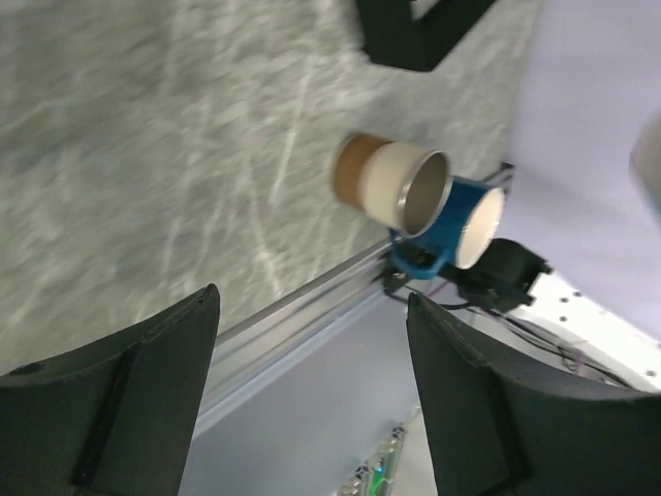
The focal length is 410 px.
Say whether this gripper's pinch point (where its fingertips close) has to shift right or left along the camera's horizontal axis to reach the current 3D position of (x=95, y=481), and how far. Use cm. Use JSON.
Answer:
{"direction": "left", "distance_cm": 3.8}

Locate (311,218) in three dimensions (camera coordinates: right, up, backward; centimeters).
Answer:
(-1.6, 2.9, -37.2)

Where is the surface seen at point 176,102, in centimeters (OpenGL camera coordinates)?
(-9.0, 8.7, -23.7)

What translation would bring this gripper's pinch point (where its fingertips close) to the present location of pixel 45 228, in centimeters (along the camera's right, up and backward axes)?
(-14.4, 2.9, -6.3)

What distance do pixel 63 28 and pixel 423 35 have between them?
24.6 cm

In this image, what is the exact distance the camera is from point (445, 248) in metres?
0.37

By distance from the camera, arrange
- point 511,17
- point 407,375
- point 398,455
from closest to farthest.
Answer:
point 511,17
point 407,375
point 398,455

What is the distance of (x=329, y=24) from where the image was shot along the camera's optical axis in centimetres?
29.7

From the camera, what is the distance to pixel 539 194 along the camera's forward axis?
2.401 ft

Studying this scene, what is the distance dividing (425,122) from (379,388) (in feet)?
1.43

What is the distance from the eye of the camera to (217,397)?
370 mm

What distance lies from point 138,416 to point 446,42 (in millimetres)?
323

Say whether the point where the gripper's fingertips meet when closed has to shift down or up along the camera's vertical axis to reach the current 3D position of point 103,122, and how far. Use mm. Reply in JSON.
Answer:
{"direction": "up", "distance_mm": 86}

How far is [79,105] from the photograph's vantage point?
201 mm

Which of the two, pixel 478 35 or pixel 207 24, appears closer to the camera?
pixel 207 24

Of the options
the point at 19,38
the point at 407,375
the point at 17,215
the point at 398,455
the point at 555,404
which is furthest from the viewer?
the point at 398,455

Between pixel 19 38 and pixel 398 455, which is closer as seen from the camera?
pixel 19 38

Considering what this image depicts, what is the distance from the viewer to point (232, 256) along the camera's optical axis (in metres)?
0.32

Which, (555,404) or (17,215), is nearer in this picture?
(555,404)

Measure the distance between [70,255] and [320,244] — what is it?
0.724 feet

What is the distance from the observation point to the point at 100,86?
0.672 ft

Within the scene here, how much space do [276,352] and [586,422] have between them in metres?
0.38

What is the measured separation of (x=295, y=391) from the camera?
472 mm

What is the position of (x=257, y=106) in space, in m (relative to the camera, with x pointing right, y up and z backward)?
(-0.050, 0.100, -0.280)

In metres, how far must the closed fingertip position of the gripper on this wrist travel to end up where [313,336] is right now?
0.31

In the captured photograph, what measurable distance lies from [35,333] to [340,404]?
0.43 metres

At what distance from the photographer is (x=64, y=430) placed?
0.208 ft
